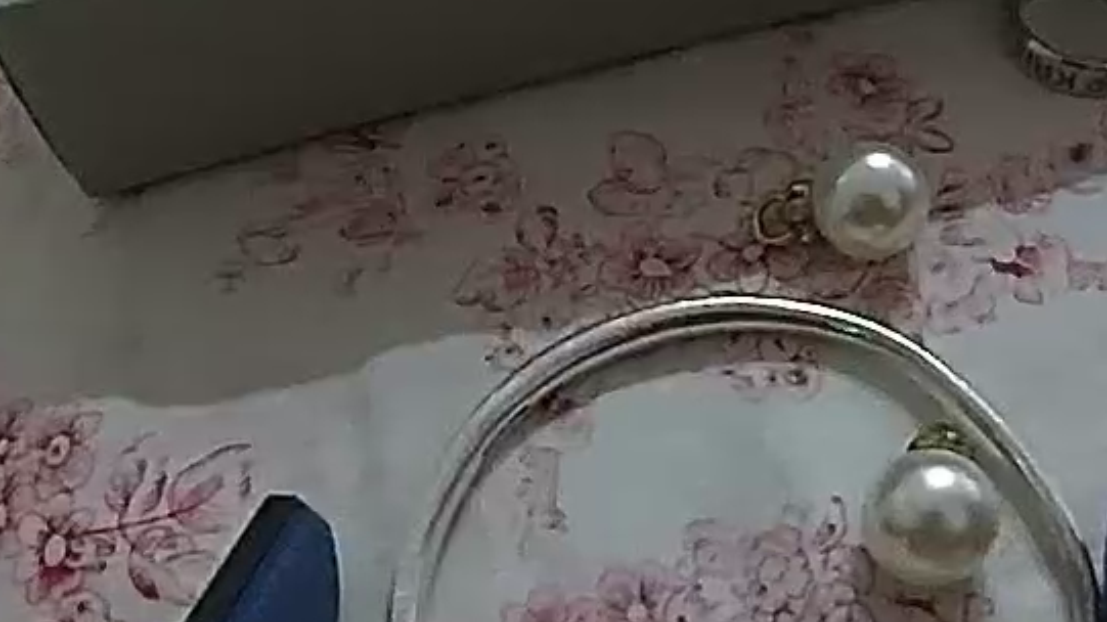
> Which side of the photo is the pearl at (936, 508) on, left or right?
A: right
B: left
A
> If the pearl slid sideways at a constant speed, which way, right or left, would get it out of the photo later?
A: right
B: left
B
